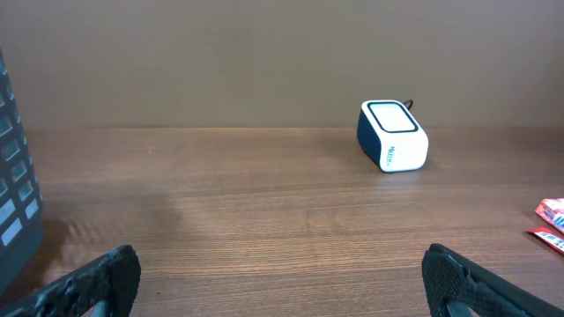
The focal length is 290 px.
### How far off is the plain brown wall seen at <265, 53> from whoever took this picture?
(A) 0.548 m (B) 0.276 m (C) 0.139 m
(A) 0.548 m

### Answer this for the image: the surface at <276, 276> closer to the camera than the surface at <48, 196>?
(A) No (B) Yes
(B) Yes

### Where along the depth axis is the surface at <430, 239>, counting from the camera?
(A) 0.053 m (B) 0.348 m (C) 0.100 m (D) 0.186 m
(B) 0.348 m

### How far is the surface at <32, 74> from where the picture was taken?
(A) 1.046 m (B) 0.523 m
(B) 0.523 m

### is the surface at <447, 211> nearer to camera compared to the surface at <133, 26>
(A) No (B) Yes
(B) Yes

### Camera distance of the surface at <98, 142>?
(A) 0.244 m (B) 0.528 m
(B) 0.528 m

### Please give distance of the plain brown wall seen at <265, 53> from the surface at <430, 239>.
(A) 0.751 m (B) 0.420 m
(B) 0.420 m

